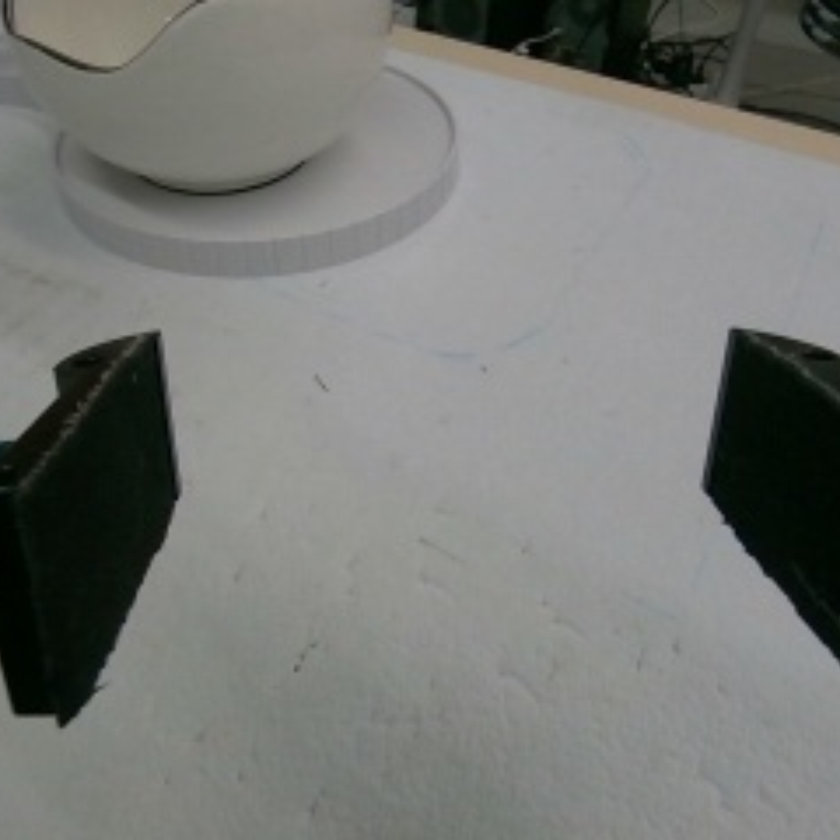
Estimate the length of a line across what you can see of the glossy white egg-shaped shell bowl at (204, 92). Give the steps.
Physical span: about 10.9 cm
Opposite edges: (33, 96), (358, 96)
Apparent span = 358 - 33 = 325 px
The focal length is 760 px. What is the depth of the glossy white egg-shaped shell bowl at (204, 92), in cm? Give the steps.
Distance from the camera = focal length * physical span / apparent span = 760 * 10.9 / 325 = 25.5 cm
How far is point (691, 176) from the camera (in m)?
0.321
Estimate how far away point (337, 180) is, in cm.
29.2
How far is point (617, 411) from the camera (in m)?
0.229
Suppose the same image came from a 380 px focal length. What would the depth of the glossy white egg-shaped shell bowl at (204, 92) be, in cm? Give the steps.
Distance from the camera = focal length * physical span / apparent span = 380 * 10.9 / 325 = 12.7 cm
